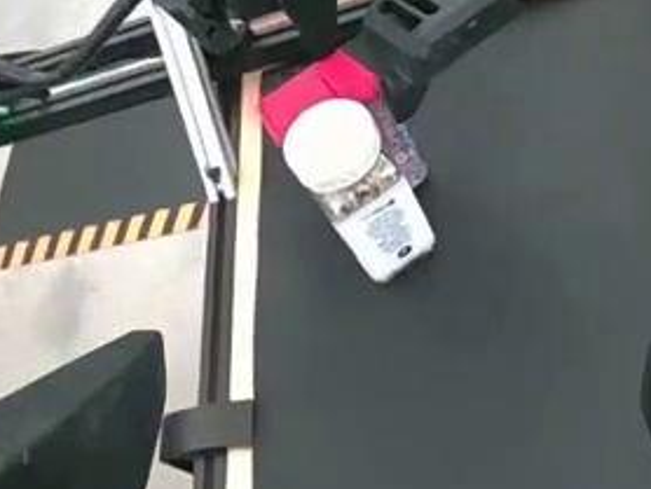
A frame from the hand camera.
- What's the distance to the white round lid @ x=333, y=146 from the camera position, in centimetres? Leave out the unit.
= 35.4
- Does the white round lid @ x=333, y=146 measure less than 8 cm from side to side? Write 1 for yes and 0 for no.
= 1
